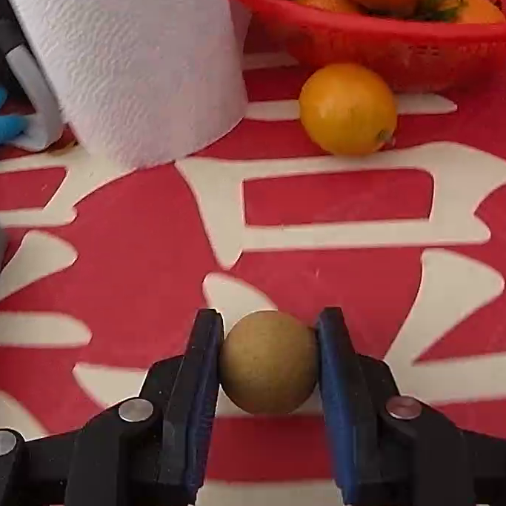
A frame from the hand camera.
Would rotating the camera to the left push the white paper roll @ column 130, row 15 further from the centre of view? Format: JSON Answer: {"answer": "no"}
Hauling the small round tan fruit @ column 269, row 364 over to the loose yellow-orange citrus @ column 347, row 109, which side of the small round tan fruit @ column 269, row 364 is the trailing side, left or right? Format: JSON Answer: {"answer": "left"}
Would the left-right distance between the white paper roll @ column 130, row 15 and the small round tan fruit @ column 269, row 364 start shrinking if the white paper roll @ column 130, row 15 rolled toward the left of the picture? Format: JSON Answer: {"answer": "no"}
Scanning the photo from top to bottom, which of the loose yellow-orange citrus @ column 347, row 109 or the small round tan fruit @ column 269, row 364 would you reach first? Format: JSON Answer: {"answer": "the loose yellow-orange citrus"}
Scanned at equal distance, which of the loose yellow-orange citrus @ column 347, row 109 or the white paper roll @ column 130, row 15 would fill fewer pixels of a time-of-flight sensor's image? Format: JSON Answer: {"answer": "the loose yellow-orange citrus"}
